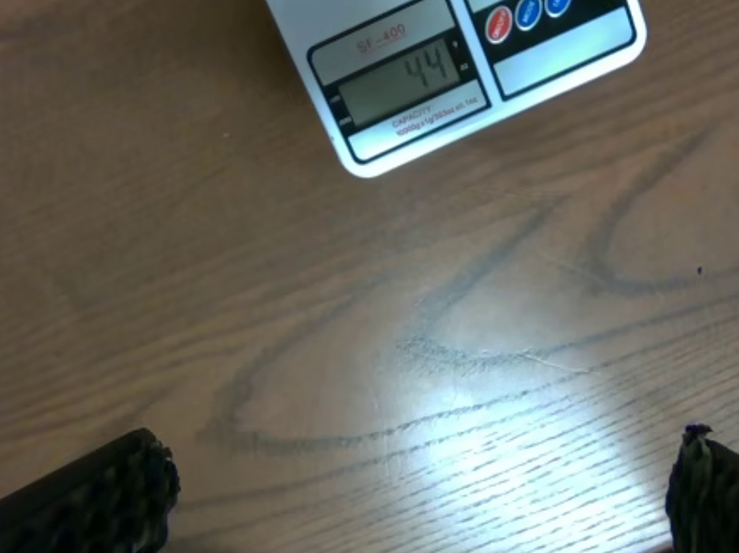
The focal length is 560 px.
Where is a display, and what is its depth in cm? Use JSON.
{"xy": [417, 75], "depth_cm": 24.9}
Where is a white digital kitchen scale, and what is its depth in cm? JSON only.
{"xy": [432, 46], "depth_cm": 24.7}
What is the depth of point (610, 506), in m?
0.296
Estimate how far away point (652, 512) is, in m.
0.297
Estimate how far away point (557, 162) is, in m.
0.273
